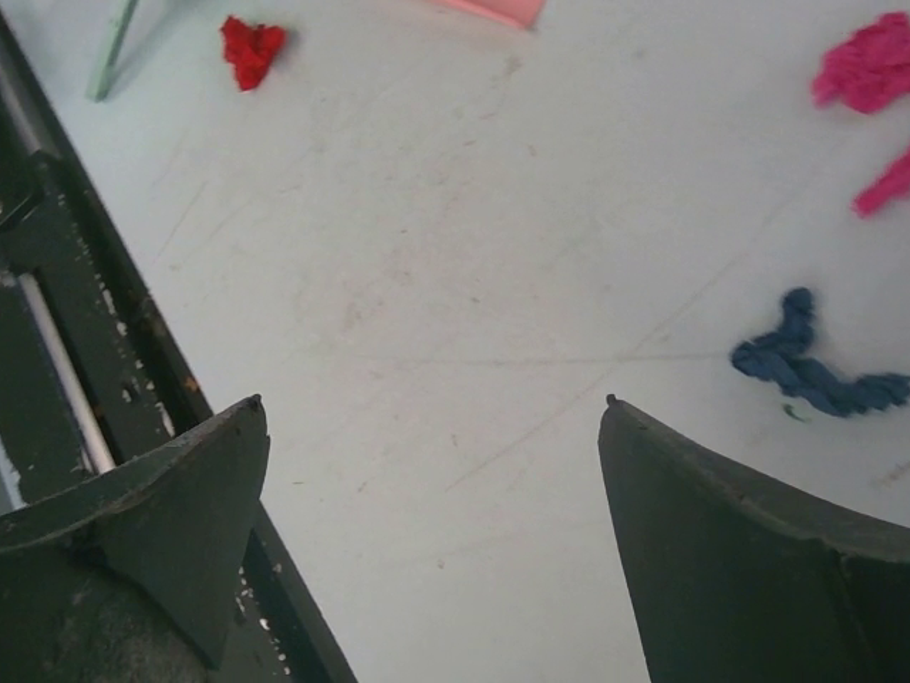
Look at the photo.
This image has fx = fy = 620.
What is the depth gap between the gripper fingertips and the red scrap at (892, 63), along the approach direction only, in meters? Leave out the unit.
0.198
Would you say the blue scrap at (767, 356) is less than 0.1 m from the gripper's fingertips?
nope
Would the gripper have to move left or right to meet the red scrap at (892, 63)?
right
